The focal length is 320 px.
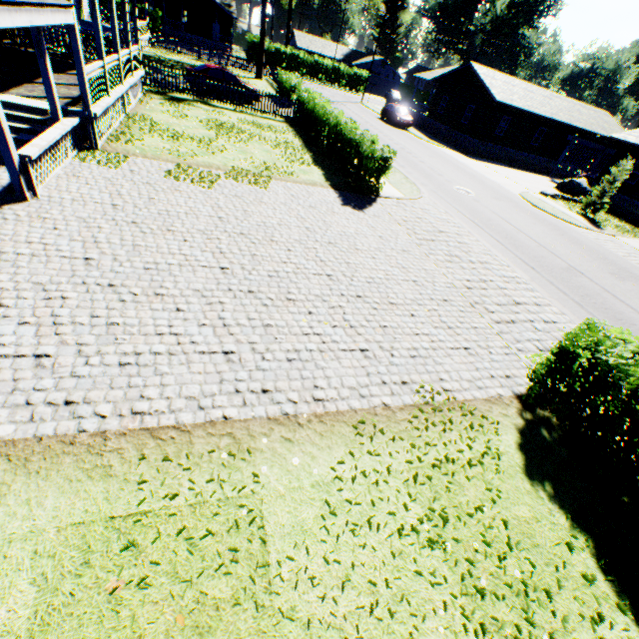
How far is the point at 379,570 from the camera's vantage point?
11.4ft

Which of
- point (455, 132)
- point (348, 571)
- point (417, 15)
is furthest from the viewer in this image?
point (417, 15)

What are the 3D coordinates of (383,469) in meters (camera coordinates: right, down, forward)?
(0.89, 2.07, 4.40)

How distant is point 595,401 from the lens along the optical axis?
16.4ft

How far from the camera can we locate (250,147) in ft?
48.1

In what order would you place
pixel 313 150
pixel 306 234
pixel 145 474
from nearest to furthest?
1. pixel 145 474
2. pixel 306 234
3. pixel 313 150

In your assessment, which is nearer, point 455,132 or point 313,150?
point 313,150

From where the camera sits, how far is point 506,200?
1931cm

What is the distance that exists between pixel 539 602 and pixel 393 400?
2.82 m

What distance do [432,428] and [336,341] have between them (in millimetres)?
2225

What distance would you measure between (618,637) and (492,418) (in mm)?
2715

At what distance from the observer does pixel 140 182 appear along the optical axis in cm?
925

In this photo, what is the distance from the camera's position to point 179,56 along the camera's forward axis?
111 ft

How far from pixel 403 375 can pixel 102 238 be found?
6.84 m

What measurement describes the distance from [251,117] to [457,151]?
20.2m

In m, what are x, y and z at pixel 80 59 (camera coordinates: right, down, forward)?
(-6.49, -7.06, 8.67)

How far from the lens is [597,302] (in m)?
10.7

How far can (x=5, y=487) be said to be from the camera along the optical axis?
3264mm

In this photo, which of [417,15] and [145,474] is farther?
[417,15]

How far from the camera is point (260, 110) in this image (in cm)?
2062

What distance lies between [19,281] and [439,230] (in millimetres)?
12083

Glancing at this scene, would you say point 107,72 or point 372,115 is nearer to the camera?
point 107,72

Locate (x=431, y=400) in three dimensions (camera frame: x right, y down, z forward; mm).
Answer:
(1957, 1418, 5566)
